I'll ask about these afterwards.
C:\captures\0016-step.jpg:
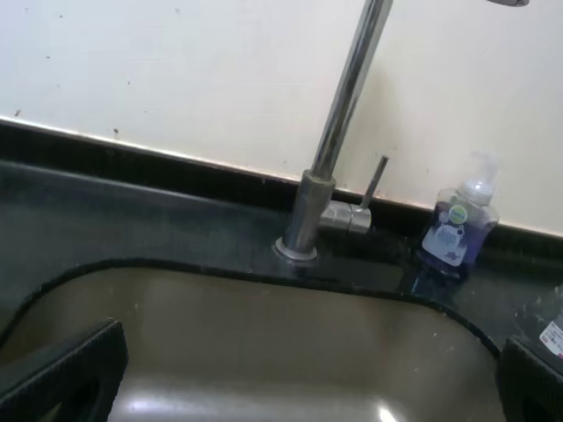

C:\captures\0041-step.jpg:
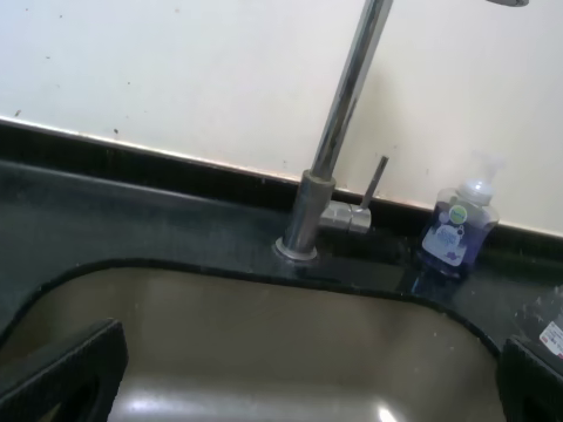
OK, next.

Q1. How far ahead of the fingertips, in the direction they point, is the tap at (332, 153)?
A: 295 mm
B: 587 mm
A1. A

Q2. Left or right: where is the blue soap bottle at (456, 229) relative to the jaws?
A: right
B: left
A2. A

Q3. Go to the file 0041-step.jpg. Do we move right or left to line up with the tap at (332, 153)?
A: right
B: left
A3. A

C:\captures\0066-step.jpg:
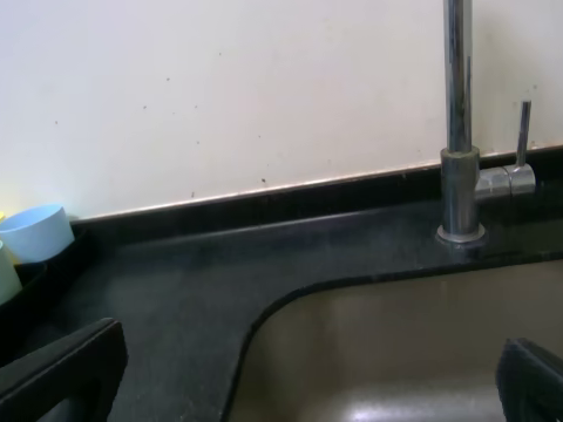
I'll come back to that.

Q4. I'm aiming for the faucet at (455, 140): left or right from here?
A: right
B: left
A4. A

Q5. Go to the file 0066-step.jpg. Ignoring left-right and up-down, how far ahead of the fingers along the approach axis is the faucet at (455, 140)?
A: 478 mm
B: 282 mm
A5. B

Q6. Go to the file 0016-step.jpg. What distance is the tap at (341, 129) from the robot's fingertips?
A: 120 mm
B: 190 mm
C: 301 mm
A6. C

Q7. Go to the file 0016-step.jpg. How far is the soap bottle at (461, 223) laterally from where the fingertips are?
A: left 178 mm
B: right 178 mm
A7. B

